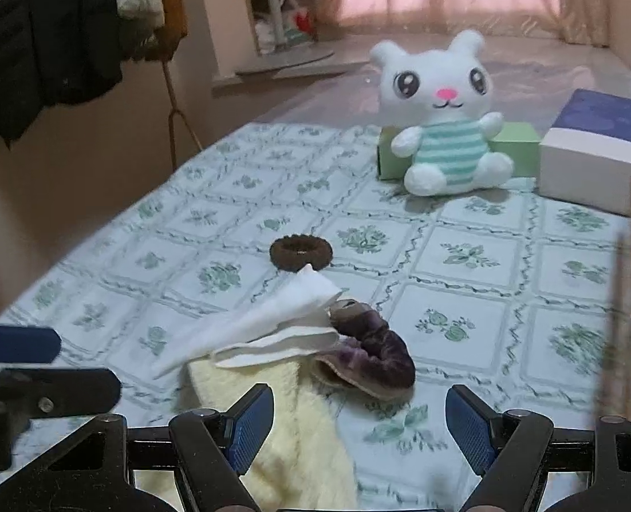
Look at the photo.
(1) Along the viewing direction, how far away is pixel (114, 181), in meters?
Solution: 1.394 meters
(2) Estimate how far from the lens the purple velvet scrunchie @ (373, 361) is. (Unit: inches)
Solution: 8.9 inches
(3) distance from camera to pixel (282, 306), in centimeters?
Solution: 24.0 centimeters
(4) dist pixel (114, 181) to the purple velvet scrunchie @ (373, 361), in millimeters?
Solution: 1423 millimeters
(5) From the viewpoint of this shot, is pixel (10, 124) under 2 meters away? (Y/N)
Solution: Y
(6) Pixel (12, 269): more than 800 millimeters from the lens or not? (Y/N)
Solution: Y
